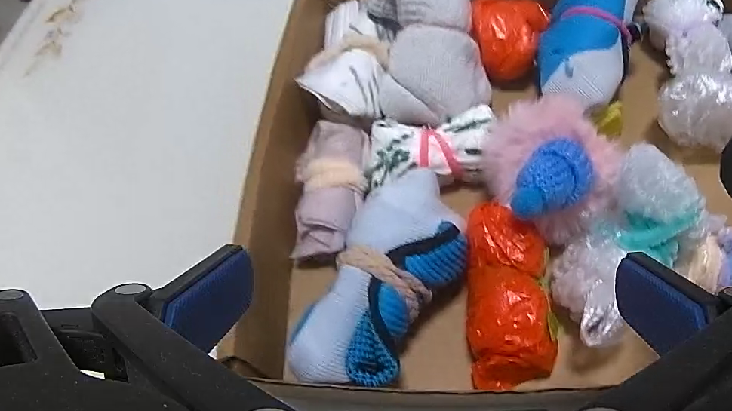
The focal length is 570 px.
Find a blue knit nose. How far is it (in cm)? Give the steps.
Position in the image: (555, 179)
Endpoints: (538, 147), (559, 209)
Span in pixels = √((559 - 538)² + (209 - 147)²) = 65 px
Real span ≈ 2.7 cm
Depth = focal length × real span / span in pixels = 570 × 2.7 / 65 = 23.7 cm
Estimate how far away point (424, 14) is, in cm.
28.2
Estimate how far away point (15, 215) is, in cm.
27.9
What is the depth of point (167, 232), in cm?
27.4
